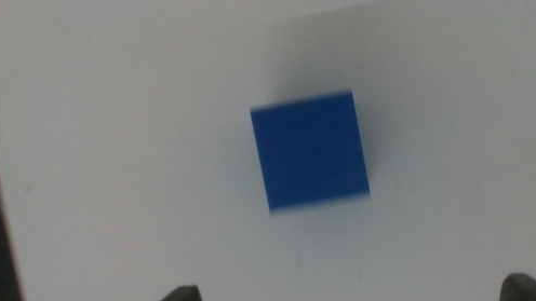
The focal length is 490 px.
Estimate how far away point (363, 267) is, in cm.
29.0
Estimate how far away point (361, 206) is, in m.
0.288
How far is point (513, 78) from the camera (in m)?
0.280
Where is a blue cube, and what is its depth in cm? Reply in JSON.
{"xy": [306, 128], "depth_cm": 23.4}
